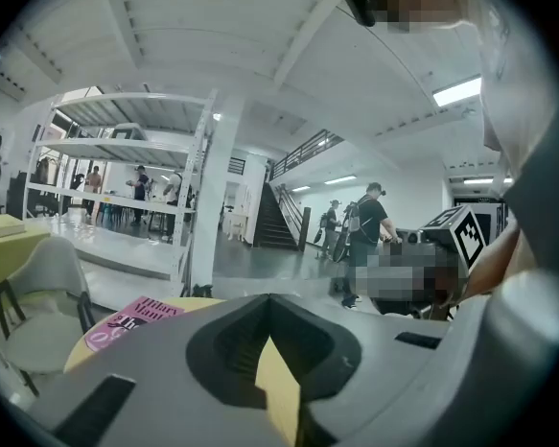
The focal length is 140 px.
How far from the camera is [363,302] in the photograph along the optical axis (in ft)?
6.60

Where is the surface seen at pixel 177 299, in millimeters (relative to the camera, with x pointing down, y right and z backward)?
(283, -365, -421)

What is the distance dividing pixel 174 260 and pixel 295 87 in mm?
2469

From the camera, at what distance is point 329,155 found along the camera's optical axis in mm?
3409

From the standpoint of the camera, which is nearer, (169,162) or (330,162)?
(169,162)

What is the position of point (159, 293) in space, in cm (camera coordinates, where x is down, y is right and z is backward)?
(68.9, -114.7, -106.3)

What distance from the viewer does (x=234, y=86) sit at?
1.31 metres

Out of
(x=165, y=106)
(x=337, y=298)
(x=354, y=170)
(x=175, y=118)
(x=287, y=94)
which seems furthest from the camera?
(x=354, y=170)

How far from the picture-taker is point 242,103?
1.36m

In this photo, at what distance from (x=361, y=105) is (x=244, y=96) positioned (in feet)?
5.46

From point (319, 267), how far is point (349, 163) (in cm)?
289.9

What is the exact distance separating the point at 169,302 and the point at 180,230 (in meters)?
0.58

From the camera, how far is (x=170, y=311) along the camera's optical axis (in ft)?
1.04

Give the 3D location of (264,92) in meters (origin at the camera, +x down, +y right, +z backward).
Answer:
(-1.692, -0.172, -1.467)

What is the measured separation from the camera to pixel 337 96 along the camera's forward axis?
5.134 feet

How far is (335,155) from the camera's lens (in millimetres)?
3236

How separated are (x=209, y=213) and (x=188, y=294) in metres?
0.92

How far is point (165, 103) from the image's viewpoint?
741mm

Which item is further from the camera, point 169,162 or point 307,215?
point 307,215

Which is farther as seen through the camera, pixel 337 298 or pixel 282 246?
pixel 282 246

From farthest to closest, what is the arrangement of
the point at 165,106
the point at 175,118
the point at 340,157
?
the point at 340,157 > the point at 175,118 > the point at 165,106

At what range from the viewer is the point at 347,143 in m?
2.87

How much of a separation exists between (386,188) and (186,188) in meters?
4.12
